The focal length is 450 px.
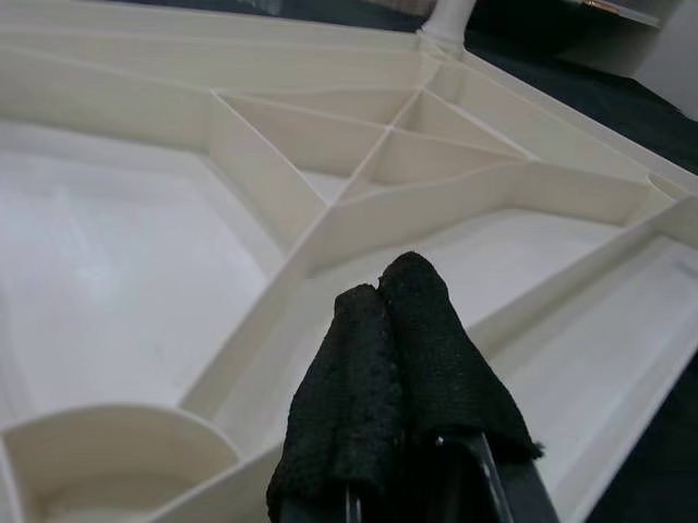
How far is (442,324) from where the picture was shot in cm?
7.1

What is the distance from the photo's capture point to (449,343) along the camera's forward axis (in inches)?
2.61

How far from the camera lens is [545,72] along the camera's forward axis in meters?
0.800

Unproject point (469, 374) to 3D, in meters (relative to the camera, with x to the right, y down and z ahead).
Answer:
(0.016, 0.016, 0.062)

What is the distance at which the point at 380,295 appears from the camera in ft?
0.285

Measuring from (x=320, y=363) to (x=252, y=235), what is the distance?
4.50 inches

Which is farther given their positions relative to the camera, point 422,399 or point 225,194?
point 225,194

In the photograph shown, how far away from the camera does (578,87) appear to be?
781 millimetres

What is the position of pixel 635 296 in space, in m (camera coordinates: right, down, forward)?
(0.132, 0.017, 0.209)

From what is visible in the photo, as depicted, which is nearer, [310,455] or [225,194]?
[310,455]

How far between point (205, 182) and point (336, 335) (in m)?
0.146

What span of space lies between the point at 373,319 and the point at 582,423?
0.109m

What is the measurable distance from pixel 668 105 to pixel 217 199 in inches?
39.58

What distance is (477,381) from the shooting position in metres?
0.061

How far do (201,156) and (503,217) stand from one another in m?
0.158

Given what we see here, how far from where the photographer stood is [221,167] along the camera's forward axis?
0.209 meters

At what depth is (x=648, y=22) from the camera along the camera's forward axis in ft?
2.869

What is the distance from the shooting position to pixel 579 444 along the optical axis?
139mm

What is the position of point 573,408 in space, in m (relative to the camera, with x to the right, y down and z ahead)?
(0.073, 0.049, 0.148)

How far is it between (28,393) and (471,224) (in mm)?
187
